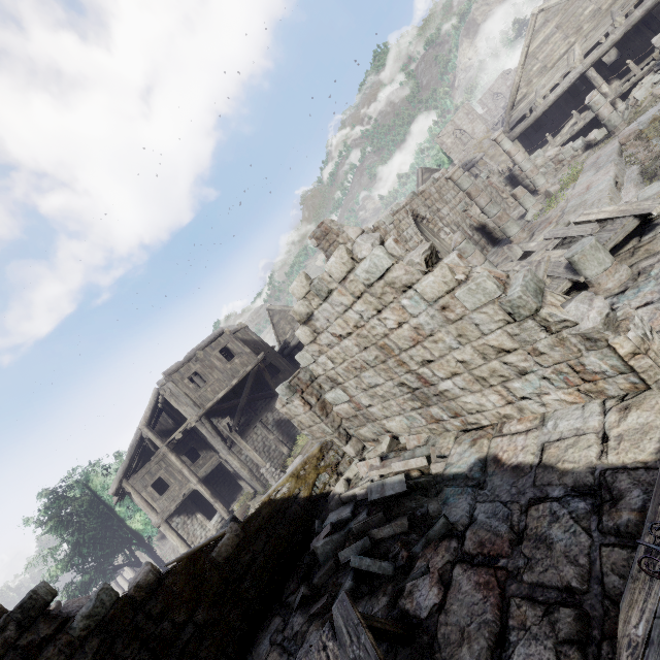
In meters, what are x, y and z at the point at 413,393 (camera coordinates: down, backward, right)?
(1.24, -6.47, 1.63)

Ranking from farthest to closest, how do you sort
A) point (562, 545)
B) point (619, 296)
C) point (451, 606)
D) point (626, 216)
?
point (626, 216)
point (619, 296)
point (451, 606)
point (562, 545)

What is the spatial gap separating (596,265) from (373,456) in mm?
6028

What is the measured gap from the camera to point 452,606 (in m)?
3.81

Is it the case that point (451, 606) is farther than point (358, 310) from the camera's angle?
No

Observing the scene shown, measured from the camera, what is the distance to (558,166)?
18734mm

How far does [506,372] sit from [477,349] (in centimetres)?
55

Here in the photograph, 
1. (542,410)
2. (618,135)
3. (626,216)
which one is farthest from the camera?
(618,135)

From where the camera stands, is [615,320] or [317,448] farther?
[317,448]

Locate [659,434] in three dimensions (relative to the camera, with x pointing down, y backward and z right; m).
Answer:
(1.11, -3.49, 3.48)

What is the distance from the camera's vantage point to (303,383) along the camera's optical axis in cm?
875

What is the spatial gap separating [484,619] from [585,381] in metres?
3.08

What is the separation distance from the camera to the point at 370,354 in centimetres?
648

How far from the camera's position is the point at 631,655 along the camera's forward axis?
7.65ft

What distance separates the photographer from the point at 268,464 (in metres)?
18.5

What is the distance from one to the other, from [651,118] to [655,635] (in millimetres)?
16622

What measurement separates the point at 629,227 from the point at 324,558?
28.3ft

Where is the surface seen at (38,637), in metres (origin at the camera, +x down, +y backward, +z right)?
(4.76, -5.10, -4.50)

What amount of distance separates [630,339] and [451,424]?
3.32 m

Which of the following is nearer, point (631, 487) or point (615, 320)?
point (631, 487)

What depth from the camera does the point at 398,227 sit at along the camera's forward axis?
1406cm

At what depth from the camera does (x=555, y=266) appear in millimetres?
7594

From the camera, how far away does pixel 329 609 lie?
17.2 ft
